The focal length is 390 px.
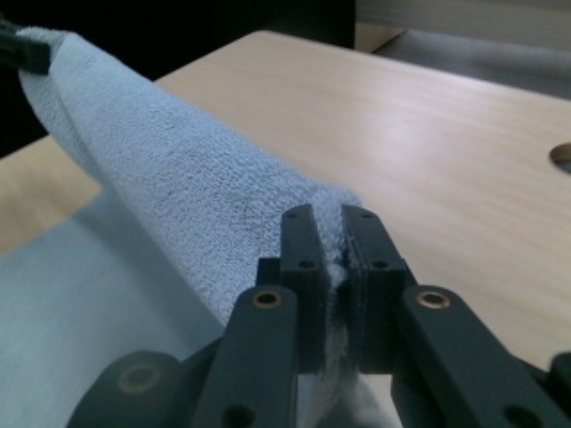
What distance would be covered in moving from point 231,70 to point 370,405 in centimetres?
50.3

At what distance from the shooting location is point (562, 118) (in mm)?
356

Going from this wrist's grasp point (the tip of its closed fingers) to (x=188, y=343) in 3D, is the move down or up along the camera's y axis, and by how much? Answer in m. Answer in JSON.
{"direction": "down", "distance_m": 0.082}

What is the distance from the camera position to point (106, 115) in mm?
216

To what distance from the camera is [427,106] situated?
1.360ft

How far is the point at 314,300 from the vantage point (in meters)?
0.076

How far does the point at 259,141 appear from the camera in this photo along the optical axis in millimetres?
427

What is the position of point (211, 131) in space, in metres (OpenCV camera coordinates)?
(-0.032, -0.036, 0.169)

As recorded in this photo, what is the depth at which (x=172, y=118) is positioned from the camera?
18.6 centimetres

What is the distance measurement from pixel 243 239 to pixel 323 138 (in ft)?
1.002

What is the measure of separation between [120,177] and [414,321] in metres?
0.168

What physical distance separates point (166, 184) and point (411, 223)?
8.01 inches

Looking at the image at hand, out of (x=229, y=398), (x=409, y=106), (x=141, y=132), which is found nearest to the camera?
(x=229, y=398)

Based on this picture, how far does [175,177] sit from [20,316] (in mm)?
250

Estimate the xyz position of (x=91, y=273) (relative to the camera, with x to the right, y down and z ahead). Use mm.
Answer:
(-166, 51, 335)

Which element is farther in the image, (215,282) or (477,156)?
(477,156)

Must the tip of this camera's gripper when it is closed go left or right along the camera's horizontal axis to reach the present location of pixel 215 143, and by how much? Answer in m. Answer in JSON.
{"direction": "left", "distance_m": 0.040}

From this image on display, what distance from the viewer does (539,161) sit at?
1.060ft

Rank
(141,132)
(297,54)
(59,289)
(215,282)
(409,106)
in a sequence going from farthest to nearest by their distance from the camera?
(297,54), (409,106), (59,289), (141,132), (215,282)

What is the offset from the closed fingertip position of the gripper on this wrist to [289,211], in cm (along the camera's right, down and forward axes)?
(-0.9, -0.7, -0.5)

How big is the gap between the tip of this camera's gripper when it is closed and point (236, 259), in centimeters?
2.8

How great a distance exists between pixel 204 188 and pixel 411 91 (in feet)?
1.202

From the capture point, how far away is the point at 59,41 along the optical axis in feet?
0.933

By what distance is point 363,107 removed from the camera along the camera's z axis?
43.5cm

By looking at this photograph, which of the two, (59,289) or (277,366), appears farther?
(59,289)

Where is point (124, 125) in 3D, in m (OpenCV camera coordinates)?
(-0.084, -0.046, 0.203)

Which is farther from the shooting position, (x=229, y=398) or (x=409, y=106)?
(x=409, y=106)
